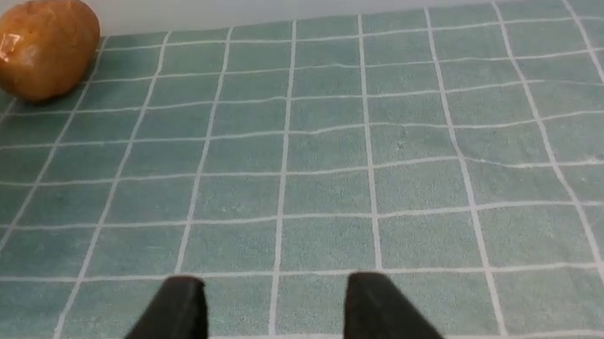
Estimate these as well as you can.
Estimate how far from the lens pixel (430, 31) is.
51.2 cm
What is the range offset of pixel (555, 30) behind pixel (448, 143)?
8.1 cm
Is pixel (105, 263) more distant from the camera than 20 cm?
yep
